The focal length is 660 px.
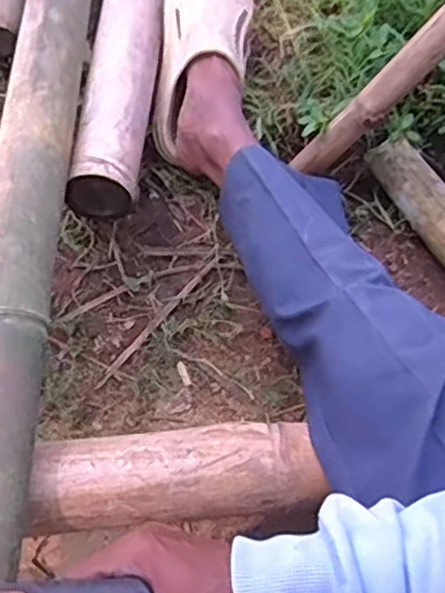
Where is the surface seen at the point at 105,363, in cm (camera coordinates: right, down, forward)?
(-14.5, 8.5, 83.3)

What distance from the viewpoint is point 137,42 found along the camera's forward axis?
2.742ft

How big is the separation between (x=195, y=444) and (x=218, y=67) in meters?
0.46

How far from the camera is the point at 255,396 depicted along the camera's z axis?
0.79 metres

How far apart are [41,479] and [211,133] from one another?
44.5cm

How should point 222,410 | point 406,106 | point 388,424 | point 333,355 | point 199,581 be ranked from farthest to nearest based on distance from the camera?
point 406,106 → point 222,410 → point 333,355 → point 388,424 → point 199,581

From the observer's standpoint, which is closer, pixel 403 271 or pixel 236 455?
pixel 236 455

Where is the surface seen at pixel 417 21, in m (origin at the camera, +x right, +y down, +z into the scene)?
(0.254, -0.356, 0.871)

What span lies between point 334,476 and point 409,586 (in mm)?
248

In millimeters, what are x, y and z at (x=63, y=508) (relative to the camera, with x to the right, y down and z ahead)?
(-146, 197, 610)

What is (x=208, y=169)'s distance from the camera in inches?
33.19

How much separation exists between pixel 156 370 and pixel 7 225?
25.9cm

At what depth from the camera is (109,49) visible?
82.4 centimetres

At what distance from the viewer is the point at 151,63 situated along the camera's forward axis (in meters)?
0.85

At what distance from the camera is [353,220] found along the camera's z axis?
87.8 centimetres

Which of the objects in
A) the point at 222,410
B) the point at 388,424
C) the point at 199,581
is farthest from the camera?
the point at 222,410

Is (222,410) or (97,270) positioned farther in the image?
(97,270)

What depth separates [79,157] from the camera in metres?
0.76

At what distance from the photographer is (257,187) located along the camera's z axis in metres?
0.76

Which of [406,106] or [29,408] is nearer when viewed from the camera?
[29,408]

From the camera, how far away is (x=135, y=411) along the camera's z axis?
80.1 cm

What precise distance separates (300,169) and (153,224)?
0.21 m

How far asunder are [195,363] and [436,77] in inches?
19.41
